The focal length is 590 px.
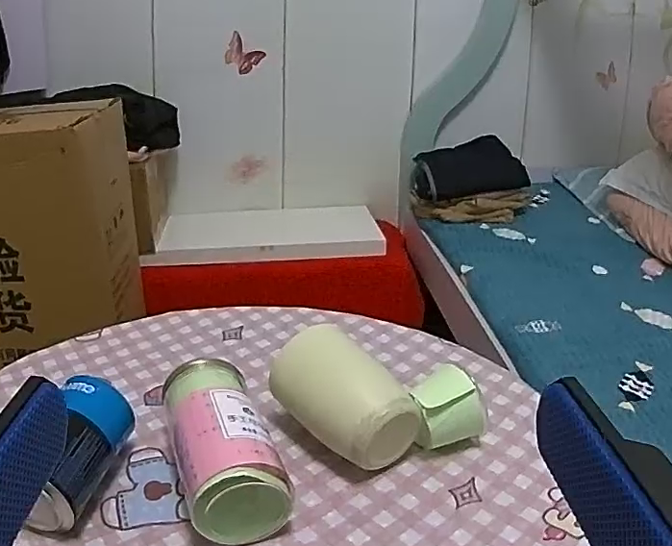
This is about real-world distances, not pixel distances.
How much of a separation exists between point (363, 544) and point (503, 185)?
1.436 m

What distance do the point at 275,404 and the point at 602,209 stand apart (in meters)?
1.538

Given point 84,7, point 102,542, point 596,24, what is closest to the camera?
point 102,542

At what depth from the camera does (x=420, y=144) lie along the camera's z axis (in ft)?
6.012

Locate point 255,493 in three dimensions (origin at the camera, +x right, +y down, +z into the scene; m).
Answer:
(-0.048, 0.137, 0.346)

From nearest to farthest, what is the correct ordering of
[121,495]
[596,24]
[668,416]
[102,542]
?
[102,542] → [121,495] → [668,416] → [596,24]

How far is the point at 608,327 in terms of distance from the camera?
3.760 feet

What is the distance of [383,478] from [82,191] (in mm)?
884

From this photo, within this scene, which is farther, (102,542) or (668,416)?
(668,416)

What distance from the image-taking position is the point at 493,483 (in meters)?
0.411

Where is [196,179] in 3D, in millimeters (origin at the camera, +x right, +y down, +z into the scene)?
(-439, -293, 1815)

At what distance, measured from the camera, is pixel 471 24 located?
67.43 inches

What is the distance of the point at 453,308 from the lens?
4.728 feet

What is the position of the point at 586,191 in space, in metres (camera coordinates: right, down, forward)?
(0.830, -0.253, 1.815)

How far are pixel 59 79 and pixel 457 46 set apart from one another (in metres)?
1.255

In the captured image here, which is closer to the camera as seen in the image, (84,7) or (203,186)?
(84,7)

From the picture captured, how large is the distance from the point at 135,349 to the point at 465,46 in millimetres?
1521

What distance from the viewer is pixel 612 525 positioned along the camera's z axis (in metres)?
0.082

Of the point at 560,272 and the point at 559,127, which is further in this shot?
the point at 559,127

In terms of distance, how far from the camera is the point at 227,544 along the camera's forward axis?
14.20 inches

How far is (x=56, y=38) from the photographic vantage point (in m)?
1.558

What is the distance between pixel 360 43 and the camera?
1.705 m

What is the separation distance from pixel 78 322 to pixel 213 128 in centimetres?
82.0
